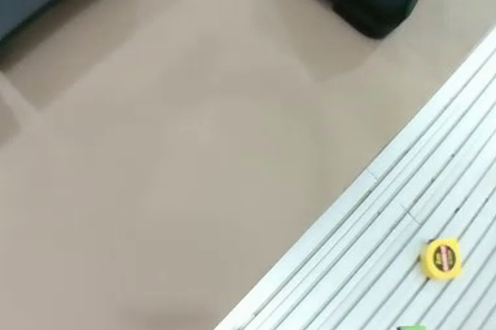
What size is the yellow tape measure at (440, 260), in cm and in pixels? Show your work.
True size: about 6.0 cm
Endpoints: (440, 238), (440, 280)
Apparent size = 280 - 238 = 42 px
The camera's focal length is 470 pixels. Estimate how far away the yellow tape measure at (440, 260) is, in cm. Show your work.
Depth = focal length * true size / apparent size = 470 * 6.0 / 42 = 67.1 cm
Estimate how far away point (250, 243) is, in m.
0.478
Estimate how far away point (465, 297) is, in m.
0.668
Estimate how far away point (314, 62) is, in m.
0.527
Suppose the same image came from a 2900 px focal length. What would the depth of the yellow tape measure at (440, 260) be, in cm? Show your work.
Depth = focal length * true size / apparent size = 2900 * 6.0 / 42 = 414.3 cm
